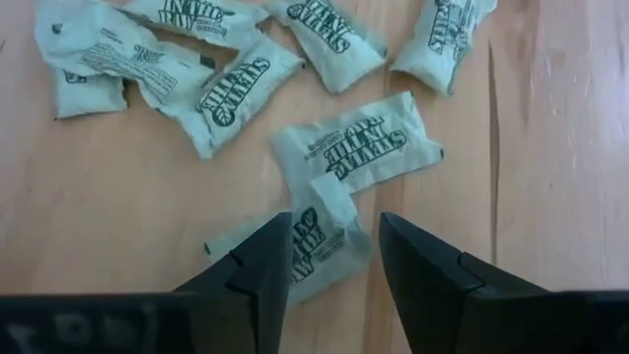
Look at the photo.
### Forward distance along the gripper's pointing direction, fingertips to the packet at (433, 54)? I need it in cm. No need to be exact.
4 centimetres

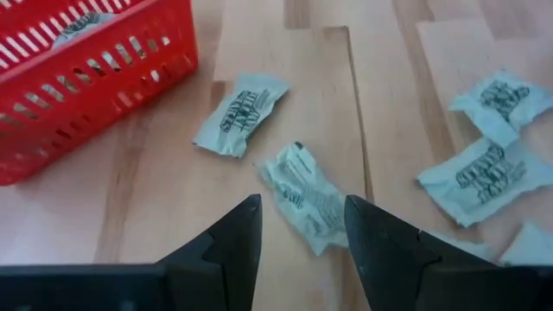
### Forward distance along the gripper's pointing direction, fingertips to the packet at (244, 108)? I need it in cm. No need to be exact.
6 centimetres

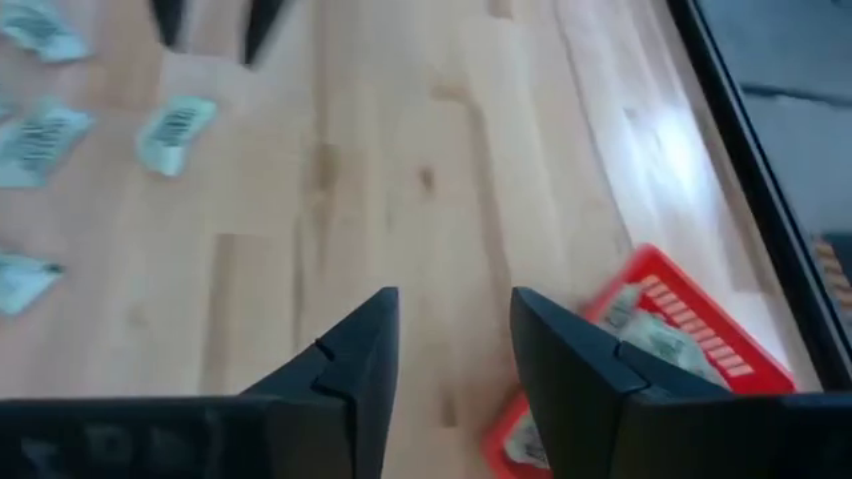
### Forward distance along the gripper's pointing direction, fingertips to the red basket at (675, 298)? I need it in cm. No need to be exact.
12 centimetres

